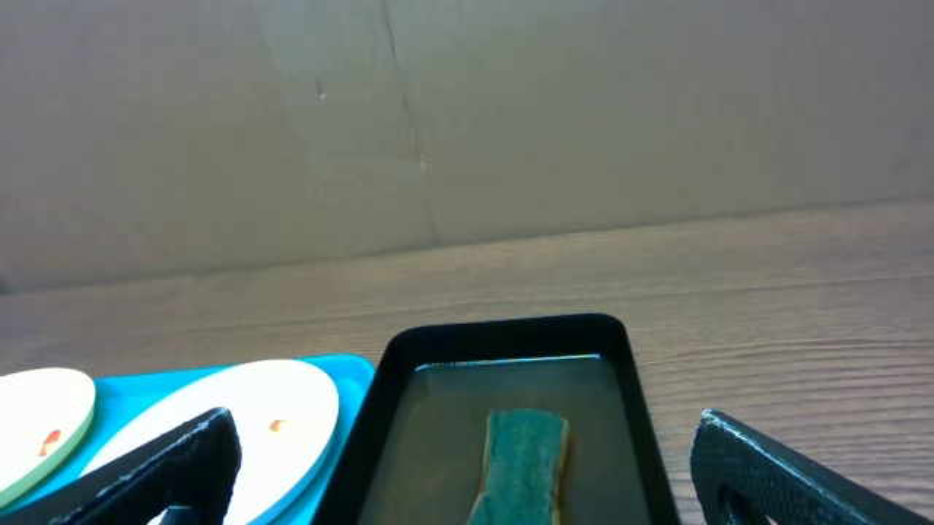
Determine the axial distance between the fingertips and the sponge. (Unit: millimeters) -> About 150 millimeters
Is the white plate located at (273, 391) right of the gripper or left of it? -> Left
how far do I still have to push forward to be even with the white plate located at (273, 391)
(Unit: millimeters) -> About 248 millimeters
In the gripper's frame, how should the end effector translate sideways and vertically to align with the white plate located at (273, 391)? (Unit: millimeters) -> Left 164 millimeters, down 199 millimeters
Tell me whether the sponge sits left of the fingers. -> No
